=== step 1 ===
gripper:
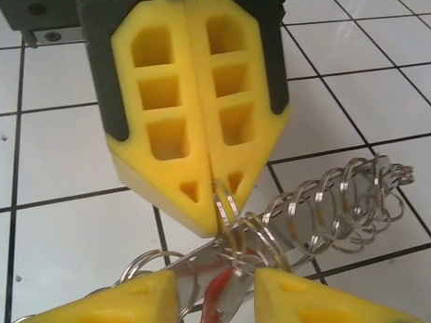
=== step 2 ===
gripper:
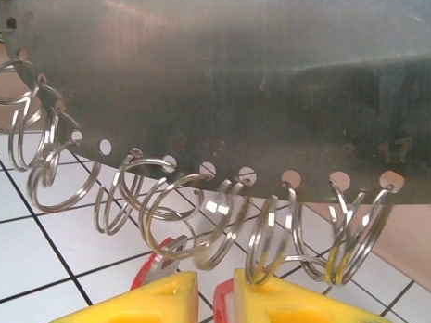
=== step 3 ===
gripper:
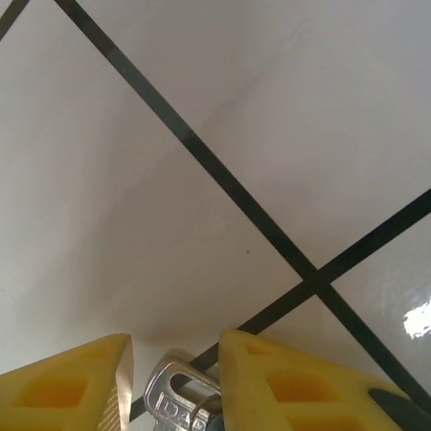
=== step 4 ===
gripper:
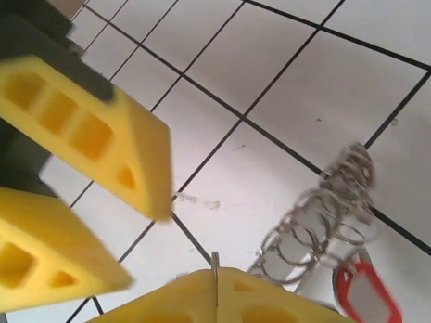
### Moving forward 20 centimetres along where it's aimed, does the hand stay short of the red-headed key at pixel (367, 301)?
No.

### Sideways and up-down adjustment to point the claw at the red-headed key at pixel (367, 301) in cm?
8.8 centimetres to the right; 9.5 centimetres down.

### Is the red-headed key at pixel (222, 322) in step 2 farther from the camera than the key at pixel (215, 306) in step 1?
Yes.

